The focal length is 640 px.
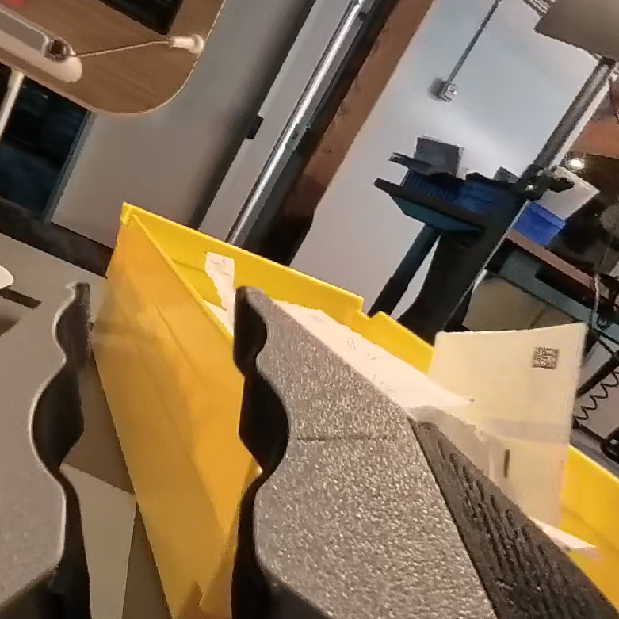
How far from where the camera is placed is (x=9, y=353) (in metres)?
0.10

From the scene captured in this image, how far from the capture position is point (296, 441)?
0.09 m

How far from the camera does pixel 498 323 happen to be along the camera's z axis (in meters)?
3.47

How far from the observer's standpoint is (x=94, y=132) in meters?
3.85

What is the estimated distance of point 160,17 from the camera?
15.99 inches

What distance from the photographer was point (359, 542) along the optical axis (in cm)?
7.7
